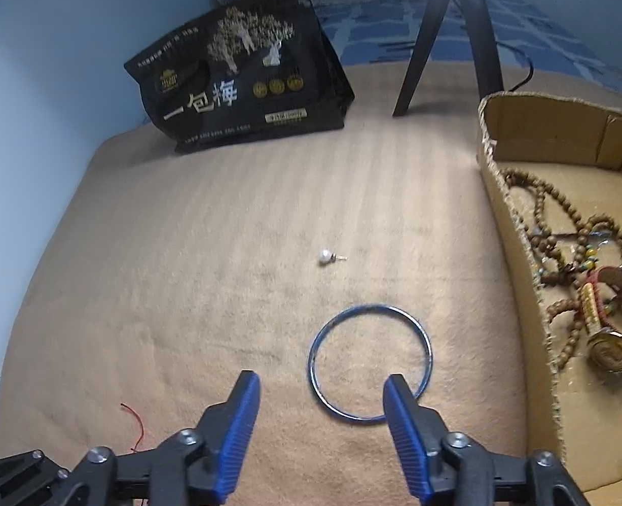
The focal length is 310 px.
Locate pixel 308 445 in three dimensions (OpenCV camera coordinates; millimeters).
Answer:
(-2, 105, 148)

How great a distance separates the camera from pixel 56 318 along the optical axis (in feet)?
0.97

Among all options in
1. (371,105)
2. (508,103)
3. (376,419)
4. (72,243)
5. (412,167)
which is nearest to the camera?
(376,419)

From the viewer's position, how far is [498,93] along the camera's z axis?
0.17 m

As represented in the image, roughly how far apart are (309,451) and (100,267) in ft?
1.03

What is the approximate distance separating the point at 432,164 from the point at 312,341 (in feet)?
0.56

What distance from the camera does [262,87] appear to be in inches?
11.32

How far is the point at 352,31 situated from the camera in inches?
21.47

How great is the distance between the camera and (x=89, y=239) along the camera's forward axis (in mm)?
358

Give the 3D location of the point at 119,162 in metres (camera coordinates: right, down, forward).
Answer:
(-0.336, -0.172, 0.462)

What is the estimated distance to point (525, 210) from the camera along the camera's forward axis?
0.18m

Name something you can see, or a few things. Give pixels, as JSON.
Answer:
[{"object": "blue bangle", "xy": [368, 362]}]

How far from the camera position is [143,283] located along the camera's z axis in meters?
0.27

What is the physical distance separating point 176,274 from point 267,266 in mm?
91

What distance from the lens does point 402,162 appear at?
9.83 inches

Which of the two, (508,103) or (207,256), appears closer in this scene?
(508,103)

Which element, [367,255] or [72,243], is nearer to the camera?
[367,255]

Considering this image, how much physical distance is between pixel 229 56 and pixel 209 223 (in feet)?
0.59
